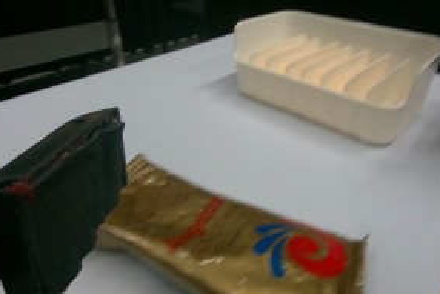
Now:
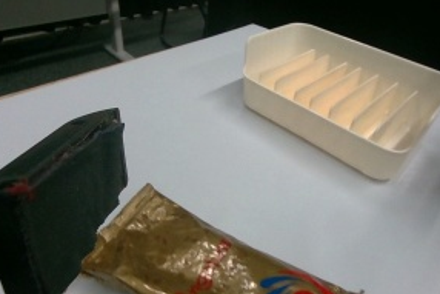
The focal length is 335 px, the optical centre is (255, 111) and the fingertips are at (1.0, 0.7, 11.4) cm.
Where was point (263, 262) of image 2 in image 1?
[258, 213]
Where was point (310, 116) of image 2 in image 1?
[302, 88]
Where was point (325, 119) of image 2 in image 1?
[317, 88]
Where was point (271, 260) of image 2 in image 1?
[267, 212]
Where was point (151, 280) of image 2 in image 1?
[138, 230]
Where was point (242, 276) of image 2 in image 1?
[235, 224]
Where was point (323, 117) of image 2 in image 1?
[315, 86]
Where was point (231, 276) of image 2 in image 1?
[224, 225]
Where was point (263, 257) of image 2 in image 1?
[258, 210]
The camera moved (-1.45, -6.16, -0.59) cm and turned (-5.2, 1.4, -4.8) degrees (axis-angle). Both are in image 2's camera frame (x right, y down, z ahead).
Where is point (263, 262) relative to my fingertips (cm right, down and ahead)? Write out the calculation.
Match in image 1: (258, 213)
Lens distortion: small
With the camera's turn undone = (258, 213) rotated by (5.2, -1.4, 4.8) degrees = (243, 180)
Parallax in y = 180 − 262 = -82 px
Pixels from centre = 180 − 111 = 69 px
Depth = (focal length × move down − pixels from centre × move ahead) ÷ parallax = (335 × (-6.16) − 69 × (-0.59)) ÷ (-82) = (-2063.6 − (-40.71)) ÷ (-82) = -2022.89 ÷ (-82) = 24.7 cm
Right of the camera = (x − centre x) × depth ÷ focal length = (263 − 255) × 24.7 ÷ 335 = 0.6 cm
Down from the camera = (y − centre y) × depth ÷ focal length = (262 − 111) × 24.7 ÷ 335 = 11.1 cm
From the fingertips = (right, down, depth) − fingertips = (0.6, 11.1, 24.7) − (1.0, 0.7, 11.4) = (-0.4, 10.4, 13.3) cm
If I closed now, would that point be between the fingertips? no
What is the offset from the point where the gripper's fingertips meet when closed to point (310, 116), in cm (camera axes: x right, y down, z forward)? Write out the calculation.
Match in image 1: (302, 88)
Lens distortion: small
With the camera's turn undone = (302, 88) rotated by (5.2, -1.4, 4.8) degrees = (297, 61)
Parallax in y = 61 − 116 = -55 px
Pixels from centre = 61 − 111 = -50 px
Depth = (focal length × move down − pixels from centre × move ahead) ÷ parallax = (335 × (-6.16) − (-50) × (-0.59)) ÷ (-55) = (-2063.6 − 29.5) ÷ (-55) = -2093.1 ÷ (-55) = 38.1 cm
Right of the camera = (x − centre x) × depth ÷ focal length = (310 − 255) × 38.1 ÷ 335 = 6.3 cm
Down from the camera = (y − centre y) × depth ÷ focal length = (116 − 111) × 38.1 ÷ 335 = 0.6 cm
From the fingertips = (right, down, depth) − fingertips = (6.3, 0.6, 38.1) − (1.0, 0.7, 11.4) = (5.3, -0.1, 26.7) cm
If I closed now, would that point be between the fingertips? no
